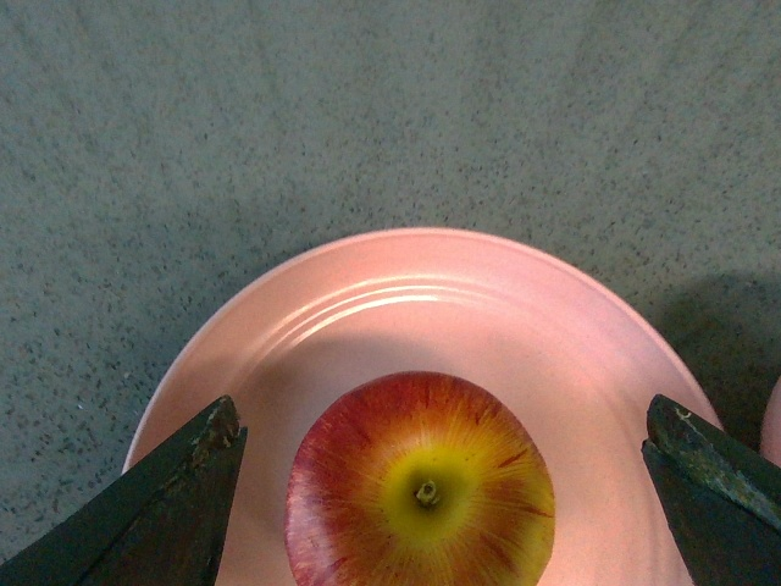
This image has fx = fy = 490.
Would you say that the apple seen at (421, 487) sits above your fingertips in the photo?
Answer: No.
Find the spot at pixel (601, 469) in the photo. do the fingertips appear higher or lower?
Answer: Higher.
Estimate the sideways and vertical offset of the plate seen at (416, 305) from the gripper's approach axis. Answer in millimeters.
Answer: Right by 2 mm / down by 35 mm.
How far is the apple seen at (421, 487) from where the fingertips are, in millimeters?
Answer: About 29 mm.
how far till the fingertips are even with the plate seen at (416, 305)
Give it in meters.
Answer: About 0.10 m.
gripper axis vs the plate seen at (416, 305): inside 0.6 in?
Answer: No.
